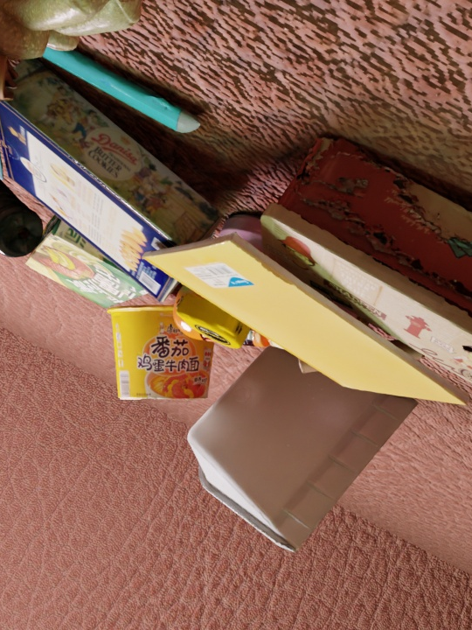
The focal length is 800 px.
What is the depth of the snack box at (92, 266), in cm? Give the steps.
Edges: (48, 221), (144, 295)
Actual size ≈ 13.0 cm
Size in pixels = sqrt((144 - 48)^2 + (295 - 221)^2) = 121 px
Depth = focal length * actual size / size in pixels = 800 * 13.0 / 121 = 86.0 cm
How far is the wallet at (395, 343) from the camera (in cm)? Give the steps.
Edges: (298, 363), (414, 349)
Actual size ≈ 10.2 cm
Size in pixels = sqrt((414 - 298)^2 + (363 - 349)^2) = 117 px
Depth = focal length * actual size / size in pixels = 800 * 10.2 / 117 = 69.7 cm
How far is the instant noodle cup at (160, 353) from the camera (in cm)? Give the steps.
Edges: (113, 351), (213, 351)
Actual size ≈ 12.0 cm
Size in pixels = 213 - 113 = 100 px
Depth = focal length * actual size / size in pixels = 800 * 12.0 / 100 = 96.0 cm
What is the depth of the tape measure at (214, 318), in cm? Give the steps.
Edges: (176, 301), (245, 343)
Actual size ≈ 7.0 cm
Size in pixels = sqrt((245 - 176)^2 + (343 - 301)^2) = 81 px
Depth = focal length * actual size / size in pixels = 800 * 7.0 / 81 = 69.1 cm
